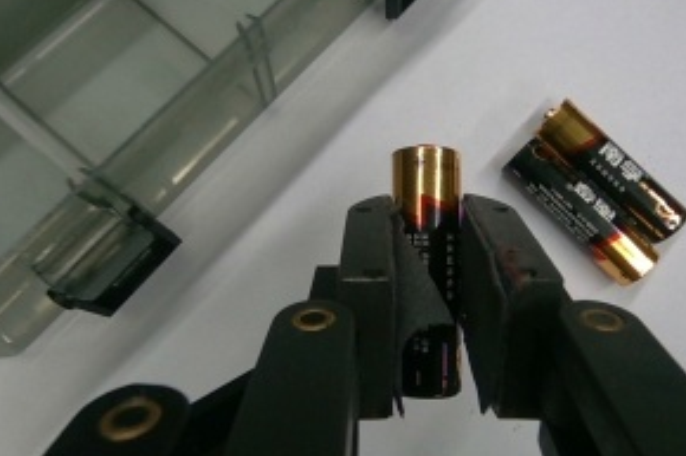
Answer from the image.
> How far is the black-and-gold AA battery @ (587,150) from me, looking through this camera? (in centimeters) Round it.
14 centimeters
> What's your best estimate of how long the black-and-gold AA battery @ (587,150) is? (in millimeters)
48 millimeters
